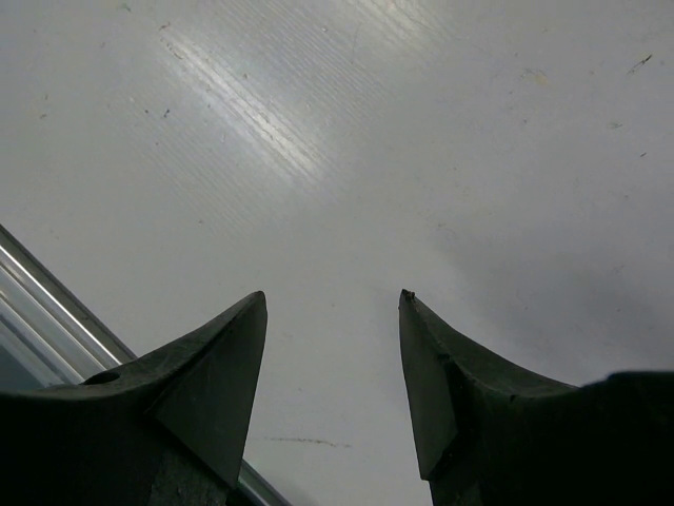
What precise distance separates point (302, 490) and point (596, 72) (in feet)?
1.131

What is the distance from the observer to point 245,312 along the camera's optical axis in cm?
12.3

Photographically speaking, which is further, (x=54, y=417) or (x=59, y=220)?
(x=59, y=220)

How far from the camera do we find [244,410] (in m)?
0.120

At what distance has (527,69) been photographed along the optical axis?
0.210m

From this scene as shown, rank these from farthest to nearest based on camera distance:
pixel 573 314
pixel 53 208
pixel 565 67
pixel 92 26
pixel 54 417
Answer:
1. pixel 53 208
2. pixel 92 26
3. pixel 573 314
4. pixel 565 67
5. pixel 54 417

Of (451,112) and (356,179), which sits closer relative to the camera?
(451,112)

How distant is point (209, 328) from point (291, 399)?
0.711 feet

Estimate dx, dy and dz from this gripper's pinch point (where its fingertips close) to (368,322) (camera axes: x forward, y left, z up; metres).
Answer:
(0.122, -0.020, -0.028)

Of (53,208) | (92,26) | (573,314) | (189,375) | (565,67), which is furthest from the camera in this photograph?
(53,208)

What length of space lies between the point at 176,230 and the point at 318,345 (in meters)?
0.130

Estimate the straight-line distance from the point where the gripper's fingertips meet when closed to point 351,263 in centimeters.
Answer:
11.6

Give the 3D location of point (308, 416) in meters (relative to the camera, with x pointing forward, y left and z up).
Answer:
(0.307, 0.028, -0.123)

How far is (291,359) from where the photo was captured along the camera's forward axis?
0.297 m

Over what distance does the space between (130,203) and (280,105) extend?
0.139 m

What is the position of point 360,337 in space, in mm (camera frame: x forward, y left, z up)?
(276, -10, -58)

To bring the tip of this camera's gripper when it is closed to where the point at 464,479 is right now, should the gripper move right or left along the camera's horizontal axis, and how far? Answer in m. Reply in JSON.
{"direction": "right", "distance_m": 0.026}

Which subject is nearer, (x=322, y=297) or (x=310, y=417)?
(x=322, y=297)

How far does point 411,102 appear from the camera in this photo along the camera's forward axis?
0.753 feet

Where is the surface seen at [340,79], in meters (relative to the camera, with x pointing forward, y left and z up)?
(0.237, 0.003, 0.098)

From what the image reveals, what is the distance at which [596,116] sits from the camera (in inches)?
8.12

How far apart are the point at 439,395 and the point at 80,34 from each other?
32.7 cm

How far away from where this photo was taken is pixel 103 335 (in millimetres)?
343

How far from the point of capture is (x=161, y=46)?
0.860 ft

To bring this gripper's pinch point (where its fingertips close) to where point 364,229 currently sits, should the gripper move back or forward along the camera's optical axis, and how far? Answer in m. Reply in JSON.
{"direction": "forward", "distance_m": 0.106}

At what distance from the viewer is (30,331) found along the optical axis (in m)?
0.365
